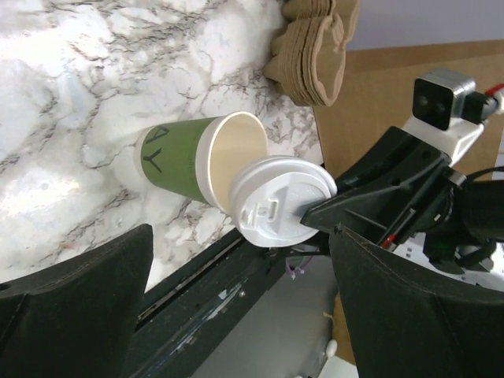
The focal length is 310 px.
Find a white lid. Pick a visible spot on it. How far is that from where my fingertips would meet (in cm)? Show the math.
Where the fingertips would meet: at (240, 231), depth ≈ 14.9 cm
White lid: at (273, 192), depth ≈ 23.2 cm
Ahead = object depth − fingertip depth = 23.2 − 14.9 = 8.3 cm
Right of the fingertips ≈ 2.1 cm
Down from the fingertips ≈ -1.9 cm
Straight-line distance = √(ahead² + right² + down²) = √(8.3² + 2.1² + (-1.9)²) = 8.8 cm
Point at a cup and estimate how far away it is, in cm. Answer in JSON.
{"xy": [193, 159], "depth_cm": 24.0}
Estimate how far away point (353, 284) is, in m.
0.113
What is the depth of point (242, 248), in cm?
48.1
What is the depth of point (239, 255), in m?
0.475
